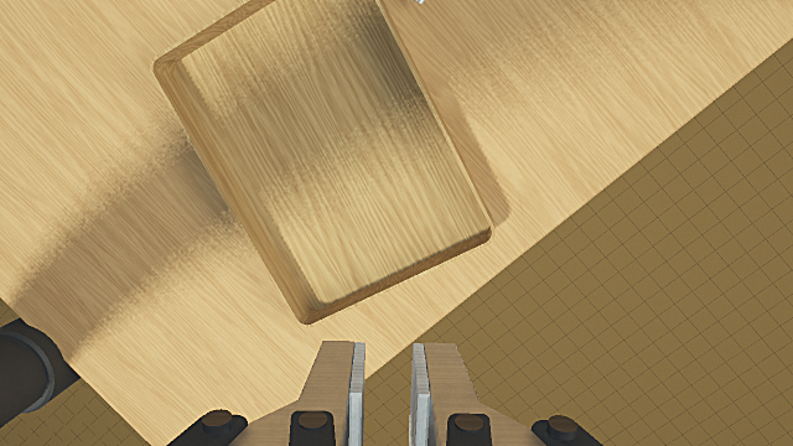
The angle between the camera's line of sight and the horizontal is 75°.
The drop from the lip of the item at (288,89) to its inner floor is 3.4 cm.
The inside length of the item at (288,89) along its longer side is 25.0 cm.
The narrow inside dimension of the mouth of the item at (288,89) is 18.3 cm.
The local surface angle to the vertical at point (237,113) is 90°.
